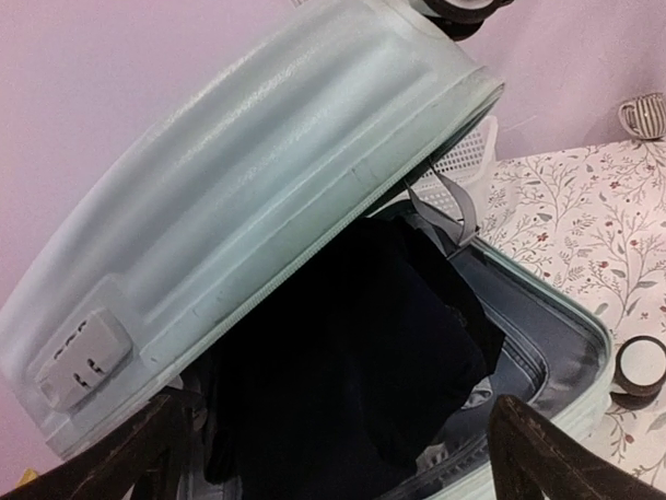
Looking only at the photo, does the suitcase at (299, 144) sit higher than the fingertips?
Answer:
Yes.
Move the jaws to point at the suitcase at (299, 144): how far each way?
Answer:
1.8cm to the left and 5.0cm up, roughly.
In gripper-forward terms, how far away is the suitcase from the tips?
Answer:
11.4cm or so.
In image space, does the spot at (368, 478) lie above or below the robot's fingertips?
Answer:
In the image, the spot at (368, 478) is below the robot's fingertips.
